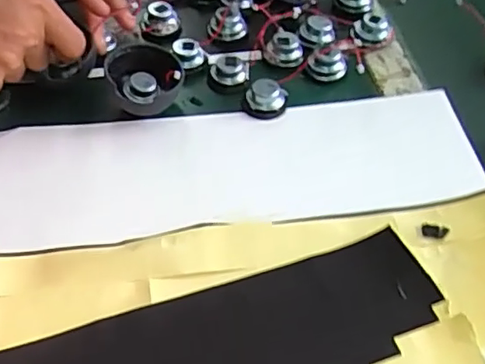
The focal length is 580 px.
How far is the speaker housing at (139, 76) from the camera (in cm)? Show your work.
Edge pixels: (104, 76), (184, 76)
True span: about 6.4 cm
Span in the image = 184 - 104 = 80 px
Depth = focal length * true span / span in the image = 580 * 6.4 / 80 = 46.4 cm
